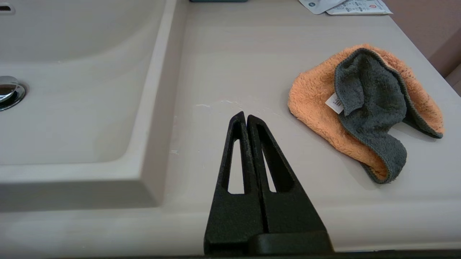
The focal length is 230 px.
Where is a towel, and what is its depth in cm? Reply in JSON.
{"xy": [384, 98], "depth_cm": 24.6}
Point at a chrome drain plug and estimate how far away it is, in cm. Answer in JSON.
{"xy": [12, 88], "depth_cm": 36.4}
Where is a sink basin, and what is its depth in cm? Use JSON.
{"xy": [85, 53], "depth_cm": 39.0}
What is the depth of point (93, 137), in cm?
29.3
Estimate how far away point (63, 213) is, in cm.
21.2
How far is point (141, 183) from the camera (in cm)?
18.5
